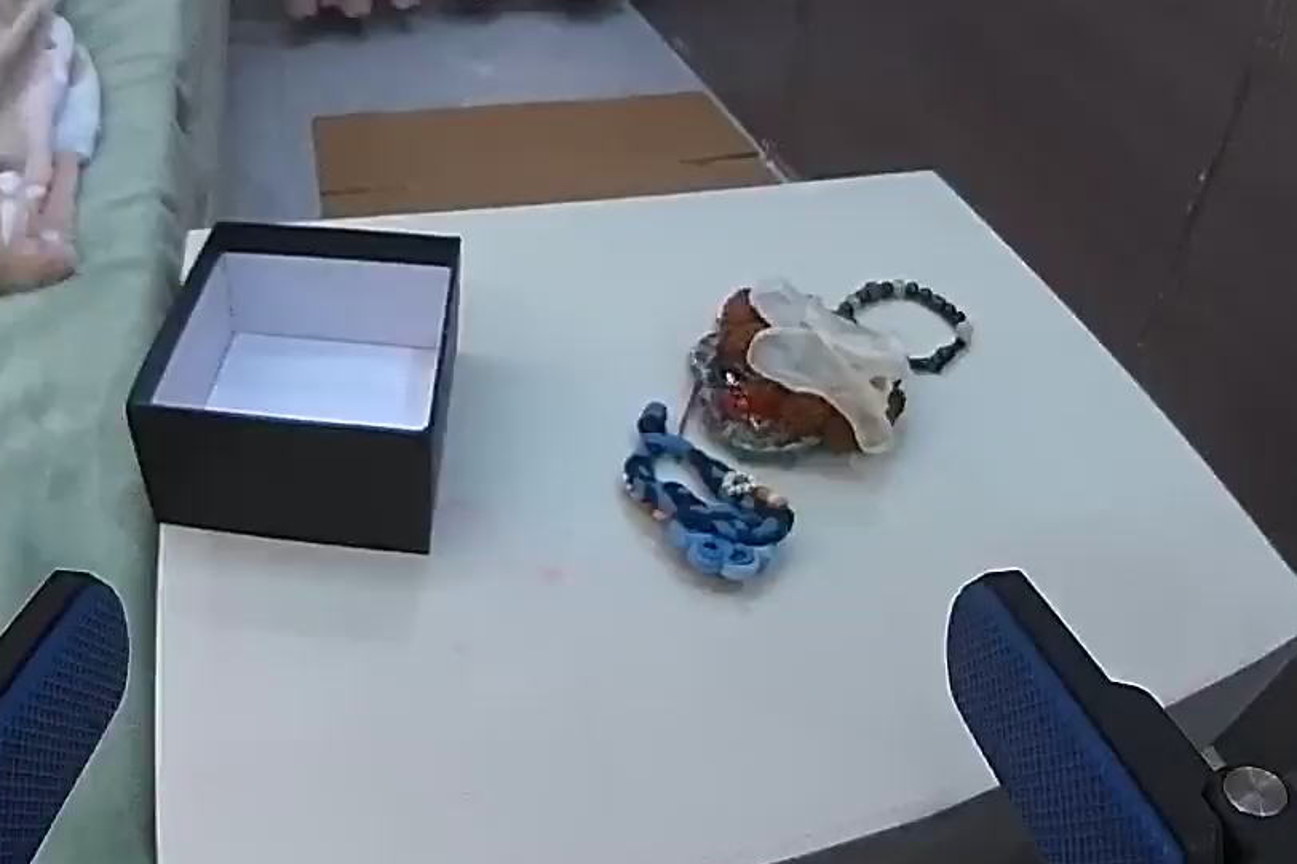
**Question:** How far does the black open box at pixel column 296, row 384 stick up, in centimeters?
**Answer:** 6.2 cm

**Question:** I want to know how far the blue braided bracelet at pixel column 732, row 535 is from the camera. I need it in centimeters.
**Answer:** 33.6 cm

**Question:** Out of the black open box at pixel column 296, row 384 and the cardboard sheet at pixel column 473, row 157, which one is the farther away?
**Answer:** The cardboard sheet

